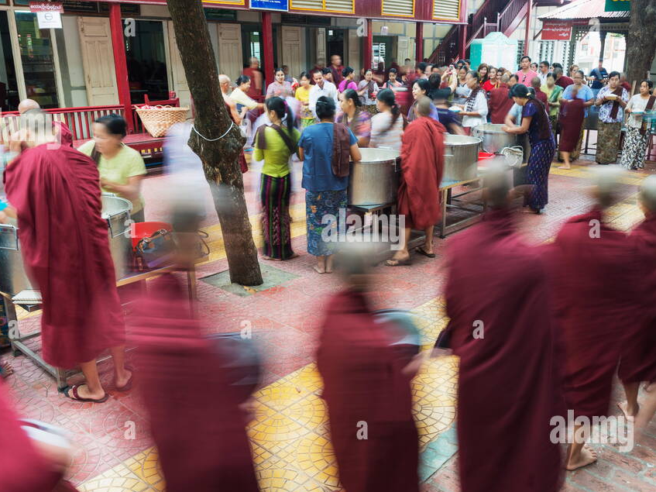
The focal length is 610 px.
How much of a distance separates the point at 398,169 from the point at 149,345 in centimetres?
531

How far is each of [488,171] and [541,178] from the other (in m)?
6.48

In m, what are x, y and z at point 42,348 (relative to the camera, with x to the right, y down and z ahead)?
(-1.92, 0.69, 4.22)

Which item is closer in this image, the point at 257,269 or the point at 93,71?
the point at 257,269

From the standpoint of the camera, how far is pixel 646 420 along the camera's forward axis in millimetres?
3822

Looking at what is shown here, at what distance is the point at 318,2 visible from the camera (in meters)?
14.9

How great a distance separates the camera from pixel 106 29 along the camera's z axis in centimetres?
1341

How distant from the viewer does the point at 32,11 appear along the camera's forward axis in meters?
10.8

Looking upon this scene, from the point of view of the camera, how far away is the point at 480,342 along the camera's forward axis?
8.80 ft

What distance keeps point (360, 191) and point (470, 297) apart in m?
4.36

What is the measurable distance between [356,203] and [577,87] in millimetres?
7256

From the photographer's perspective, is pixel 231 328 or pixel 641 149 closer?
pixel 231 328

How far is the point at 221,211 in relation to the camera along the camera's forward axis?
6.07 meters

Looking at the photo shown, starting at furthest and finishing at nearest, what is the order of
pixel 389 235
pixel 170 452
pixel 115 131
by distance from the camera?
pixel 389 235, pixel 115 131, pixel 170 452

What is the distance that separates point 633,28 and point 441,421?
10.7 meters

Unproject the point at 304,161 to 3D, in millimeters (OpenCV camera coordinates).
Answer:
(-248, -924, 6766)

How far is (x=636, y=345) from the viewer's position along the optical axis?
3.57 meters

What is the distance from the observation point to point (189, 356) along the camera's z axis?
220 cm

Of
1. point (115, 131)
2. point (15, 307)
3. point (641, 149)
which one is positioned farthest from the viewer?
point (641, 149)

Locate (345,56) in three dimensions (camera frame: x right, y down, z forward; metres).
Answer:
(0.58, -5.92, 19.36)

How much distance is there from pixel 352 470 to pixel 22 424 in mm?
1250

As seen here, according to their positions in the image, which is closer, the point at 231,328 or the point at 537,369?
the point at 537,369

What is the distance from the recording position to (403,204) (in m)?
7.14
